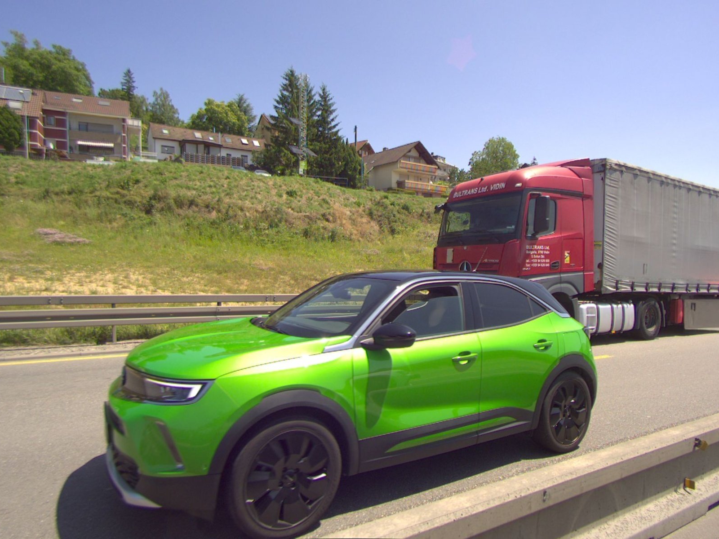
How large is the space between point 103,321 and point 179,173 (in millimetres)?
28783

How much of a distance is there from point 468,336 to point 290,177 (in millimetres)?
37632

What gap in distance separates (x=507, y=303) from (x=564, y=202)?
5649 millimetres

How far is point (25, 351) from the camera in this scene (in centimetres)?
731

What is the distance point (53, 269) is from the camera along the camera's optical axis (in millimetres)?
17205

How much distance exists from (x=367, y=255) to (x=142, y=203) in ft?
53.6

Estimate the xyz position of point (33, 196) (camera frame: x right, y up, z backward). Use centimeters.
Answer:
(-2119, 455, -2862)

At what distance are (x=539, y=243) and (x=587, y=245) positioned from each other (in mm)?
1539

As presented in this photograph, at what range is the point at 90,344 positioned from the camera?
7778 mm

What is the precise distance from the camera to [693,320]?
12.3 metres

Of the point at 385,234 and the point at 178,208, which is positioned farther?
the point at 385,234

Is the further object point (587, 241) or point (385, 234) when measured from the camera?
point (385, 234)

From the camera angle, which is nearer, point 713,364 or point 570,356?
point 570,356

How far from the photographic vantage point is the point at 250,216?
31.3 meters

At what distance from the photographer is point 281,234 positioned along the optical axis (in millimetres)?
29362

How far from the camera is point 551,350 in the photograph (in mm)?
3658

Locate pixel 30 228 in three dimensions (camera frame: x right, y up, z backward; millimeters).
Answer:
(-17671, 2094, -23644)

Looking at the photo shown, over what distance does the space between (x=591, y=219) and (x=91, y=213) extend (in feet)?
96.3

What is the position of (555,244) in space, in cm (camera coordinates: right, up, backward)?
(401, 50, -908)

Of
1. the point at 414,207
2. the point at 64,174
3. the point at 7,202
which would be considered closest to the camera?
the point at 7,202

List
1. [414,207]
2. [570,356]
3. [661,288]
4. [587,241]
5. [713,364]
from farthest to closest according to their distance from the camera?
[414,207]
[661,288]
[587,241]
[713,364]
[570,356]

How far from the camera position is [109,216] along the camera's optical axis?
2821cm

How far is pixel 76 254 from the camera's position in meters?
20.0
